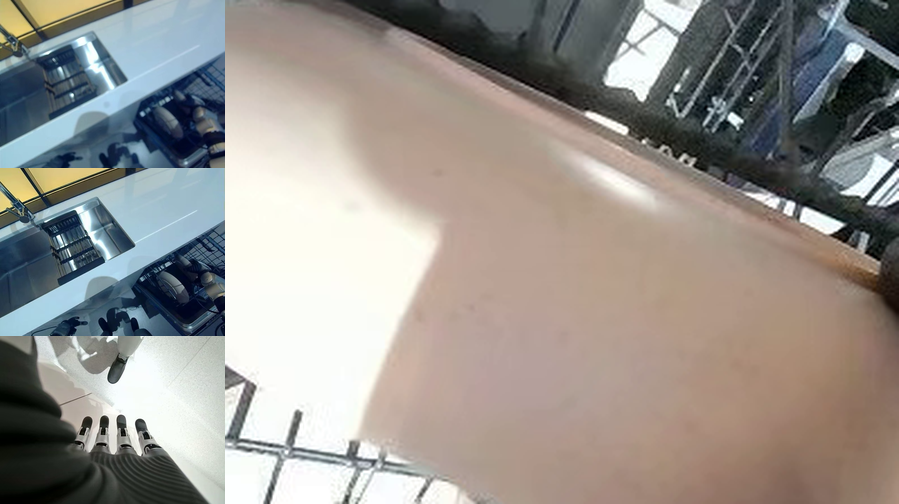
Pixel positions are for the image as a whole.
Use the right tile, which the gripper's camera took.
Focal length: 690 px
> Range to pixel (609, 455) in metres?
roughly 0.080 m
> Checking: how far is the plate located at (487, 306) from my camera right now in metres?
roughly 0.079 m
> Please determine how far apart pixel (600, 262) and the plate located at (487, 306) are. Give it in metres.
roughly 0.013 m
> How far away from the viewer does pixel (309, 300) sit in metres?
roughly 0.081 m
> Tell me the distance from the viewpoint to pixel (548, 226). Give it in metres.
roughly 0.079 m
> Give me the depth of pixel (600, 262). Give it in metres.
roughly 0.078 m
